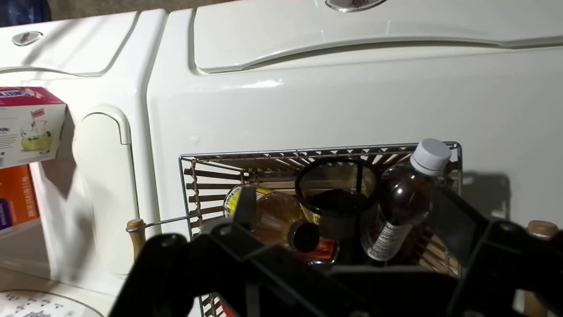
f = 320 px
Distance of the vinegar bottle at (x=277, y=213) from the lens? Roughly is fine.

The depth is 35 cm.

Check which of the white-capped dark bottle at (x=404, y=194) and point (x=132, y=270) is farther from the camera.

It would be the white-capped dark bottle at (x=404, y=194).

Okay, how far behind point (x=315, y=64) does point (x=172, y=214) sit? Roughly is fine.

Point (x=172, y=214) sits 10 cm further back.

How far does the camera sit from point (x=307, y=26)? Roughly is fine.

I'd estimate 48 cm.

Tell me how much more distant point (x=268, y=29) is than point (x=452, y=238). Roughly is fine.

Roughly 36 cm.

